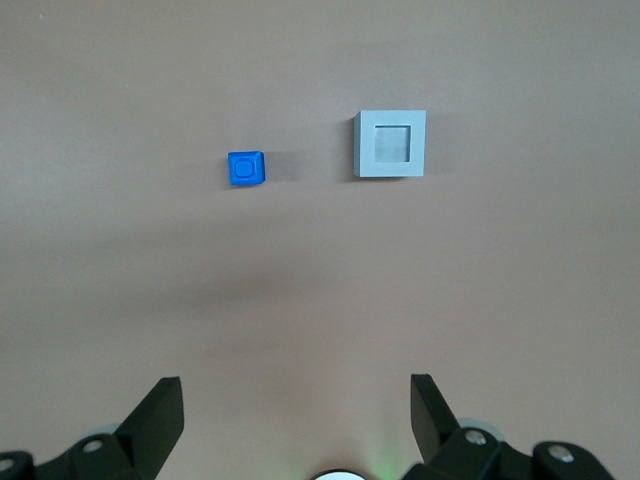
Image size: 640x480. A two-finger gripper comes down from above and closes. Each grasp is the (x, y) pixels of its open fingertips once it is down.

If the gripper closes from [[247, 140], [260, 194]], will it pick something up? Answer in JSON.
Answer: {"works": true}

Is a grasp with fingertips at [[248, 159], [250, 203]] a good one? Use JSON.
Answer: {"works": false, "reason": "finger_hits_object"}

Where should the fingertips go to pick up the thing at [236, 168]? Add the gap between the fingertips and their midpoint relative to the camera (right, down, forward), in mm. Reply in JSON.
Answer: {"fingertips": [[224, 169], [271, 166]], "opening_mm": 69, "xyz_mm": [-112, -107, 569]}

